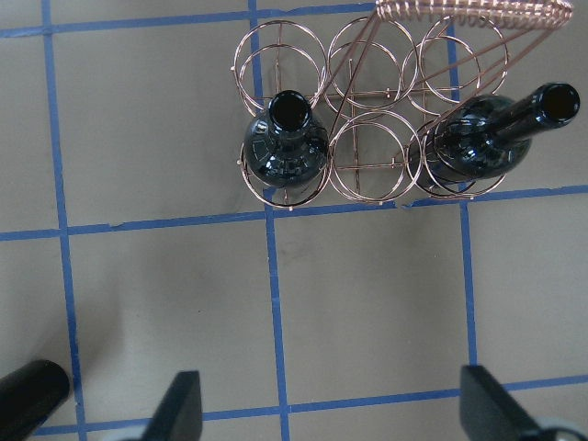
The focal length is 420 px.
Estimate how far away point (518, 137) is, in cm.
29.9
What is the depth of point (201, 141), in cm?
50.6
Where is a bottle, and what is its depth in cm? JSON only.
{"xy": [287, 141], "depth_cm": 28.3}
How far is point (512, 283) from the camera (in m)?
0.525
